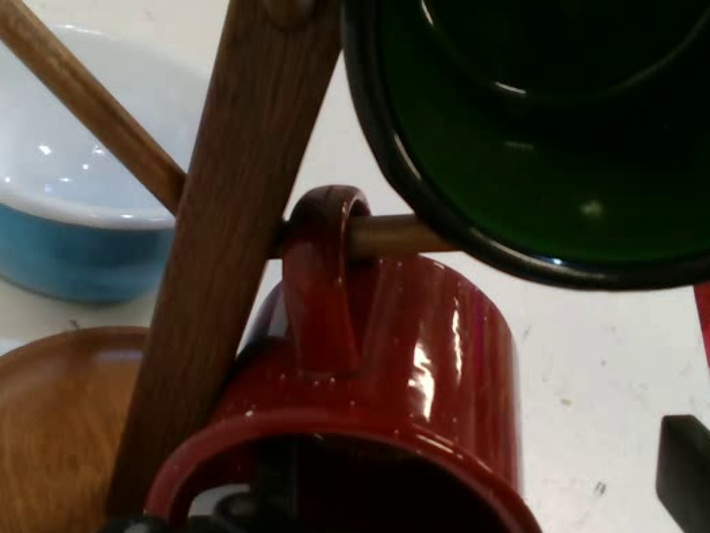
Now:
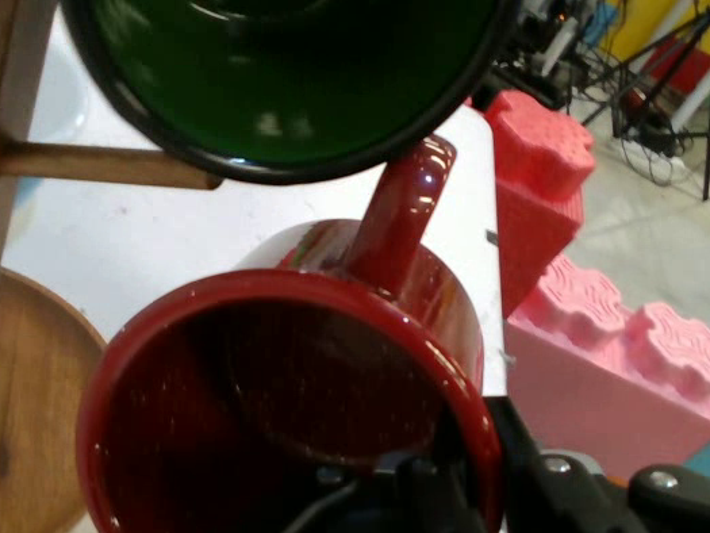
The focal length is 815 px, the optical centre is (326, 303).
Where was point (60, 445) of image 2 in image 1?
hidden
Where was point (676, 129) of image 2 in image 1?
out of view
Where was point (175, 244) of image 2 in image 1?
hidden
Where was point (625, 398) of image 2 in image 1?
out of view
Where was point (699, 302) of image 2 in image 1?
out of view
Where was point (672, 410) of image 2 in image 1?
out of view
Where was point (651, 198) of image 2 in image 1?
out of view
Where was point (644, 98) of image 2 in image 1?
out of view
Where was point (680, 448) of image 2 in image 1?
out of view
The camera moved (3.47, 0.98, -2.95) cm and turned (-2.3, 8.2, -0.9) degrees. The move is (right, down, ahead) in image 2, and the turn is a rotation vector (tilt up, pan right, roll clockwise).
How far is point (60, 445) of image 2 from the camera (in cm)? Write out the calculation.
Same point in image 1: hidden, so can't triangulate
Depth: about 32.2 cm
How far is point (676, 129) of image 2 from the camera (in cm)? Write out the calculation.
Same point in image 1: out of view, so can't triangulate
Depth: about 288.3 cm
